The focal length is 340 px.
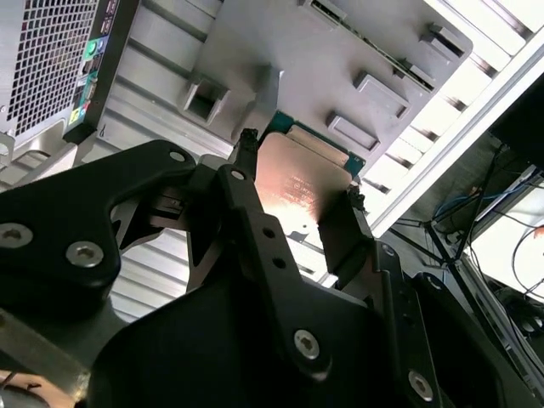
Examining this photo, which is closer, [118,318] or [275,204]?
[118,318]

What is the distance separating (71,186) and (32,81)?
0.202 m

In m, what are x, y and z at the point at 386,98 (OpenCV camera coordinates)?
(0.113, -0.102, 0.328)

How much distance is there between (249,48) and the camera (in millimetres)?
317

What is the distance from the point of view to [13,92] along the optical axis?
0.211 meters

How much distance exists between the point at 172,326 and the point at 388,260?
7.5 centimetres

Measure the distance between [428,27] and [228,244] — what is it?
0.313 m

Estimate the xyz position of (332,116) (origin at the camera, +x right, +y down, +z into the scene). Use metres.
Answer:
(0.064, -0.089, 0.346)

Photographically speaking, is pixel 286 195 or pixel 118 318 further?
pixel 286 195

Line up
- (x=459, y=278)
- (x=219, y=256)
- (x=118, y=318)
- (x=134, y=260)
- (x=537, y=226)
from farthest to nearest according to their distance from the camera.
1. (x=537, y=226)
2. (x=459, y=278)
3. (x=134, y=260)
4. (x=219, y=256)
5. (x=118, y=318)

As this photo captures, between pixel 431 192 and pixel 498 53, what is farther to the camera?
pixel 431 192

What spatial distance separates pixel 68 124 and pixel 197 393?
336 mm

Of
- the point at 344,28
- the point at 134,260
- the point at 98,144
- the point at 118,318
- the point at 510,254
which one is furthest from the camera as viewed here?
the point at 510,254

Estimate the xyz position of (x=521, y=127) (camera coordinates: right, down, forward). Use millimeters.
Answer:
(835, -251, 1109)

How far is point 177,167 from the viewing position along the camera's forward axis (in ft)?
0.328

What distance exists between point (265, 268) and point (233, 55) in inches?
11.60

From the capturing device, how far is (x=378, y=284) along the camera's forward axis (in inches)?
3.80

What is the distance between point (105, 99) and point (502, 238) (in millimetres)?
1501

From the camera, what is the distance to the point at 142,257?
478 mm

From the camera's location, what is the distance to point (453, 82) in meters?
0.334

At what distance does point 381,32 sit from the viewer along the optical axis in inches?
12.04

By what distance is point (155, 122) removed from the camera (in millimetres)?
368

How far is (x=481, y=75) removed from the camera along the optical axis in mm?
330
